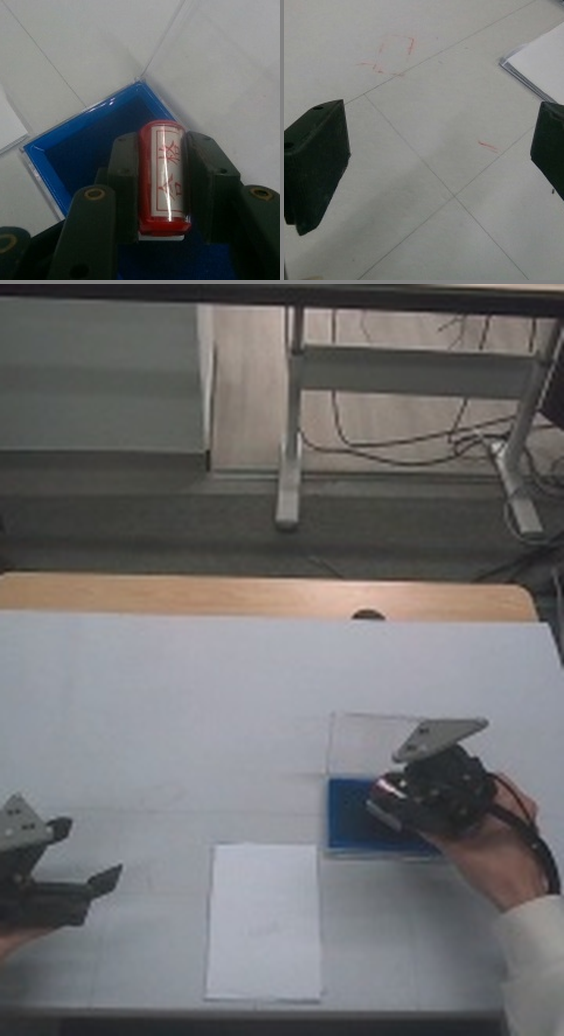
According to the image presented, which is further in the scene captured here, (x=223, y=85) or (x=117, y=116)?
(x=223, y=85)

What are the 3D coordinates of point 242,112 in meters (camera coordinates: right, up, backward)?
(0.073, 0.020, -0.181)

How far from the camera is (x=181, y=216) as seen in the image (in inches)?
3.45

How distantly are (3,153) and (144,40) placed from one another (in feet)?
0.425

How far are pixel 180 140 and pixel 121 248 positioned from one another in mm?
65

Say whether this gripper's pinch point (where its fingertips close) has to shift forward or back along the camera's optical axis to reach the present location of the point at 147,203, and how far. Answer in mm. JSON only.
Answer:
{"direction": "back", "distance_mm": 24}

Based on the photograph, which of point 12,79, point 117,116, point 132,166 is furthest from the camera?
point 12,79

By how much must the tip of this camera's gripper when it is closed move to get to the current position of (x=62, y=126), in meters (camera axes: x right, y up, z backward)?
(-0.053, 0.014, -0.034)

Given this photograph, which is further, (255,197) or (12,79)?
(12,79)

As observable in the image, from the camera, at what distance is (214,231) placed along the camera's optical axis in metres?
0.077

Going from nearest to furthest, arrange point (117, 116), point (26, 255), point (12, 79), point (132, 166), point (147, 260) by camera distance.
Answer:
point (26, 255) → point (132, 166) → point (147, 260) → point (117, 116) → point (12, 79)

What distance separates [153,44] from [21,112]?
108mm

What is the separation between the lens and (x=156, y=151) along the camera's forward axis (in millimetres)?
96

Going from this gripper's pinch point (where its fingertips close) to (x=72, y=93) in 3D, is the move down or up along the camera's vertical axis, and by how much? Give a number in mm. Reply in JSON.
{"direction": "up", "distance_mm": 38}

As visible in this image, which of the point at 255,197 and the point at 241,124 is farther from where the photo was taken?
the point at 241,124

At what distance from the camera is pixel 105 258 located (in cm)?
5.0

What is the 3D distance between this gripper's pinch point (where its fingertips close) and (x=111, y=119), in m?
0.051

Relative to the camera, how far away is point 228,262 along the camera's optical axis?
0.423 ft

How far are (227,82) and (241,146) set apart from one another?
0.167 ft

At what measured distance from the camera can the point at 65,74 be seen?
17.9 centimetres

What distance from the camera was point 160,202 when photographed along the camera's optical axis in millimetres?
88

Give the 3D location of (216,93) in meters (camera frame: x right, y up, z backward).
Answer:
(0.056, 0.034, -0.185)

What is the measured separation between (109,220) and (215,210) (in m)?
0.033

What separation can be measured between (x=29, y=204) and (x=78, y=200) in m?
0.092

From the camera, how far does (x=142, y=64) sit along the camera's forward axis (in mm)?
188

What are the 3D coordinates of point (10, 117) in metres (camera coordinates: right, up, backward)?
(-0.082, 0.014, -0.160)

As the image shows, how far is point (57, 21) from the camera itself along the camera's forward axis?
196mm
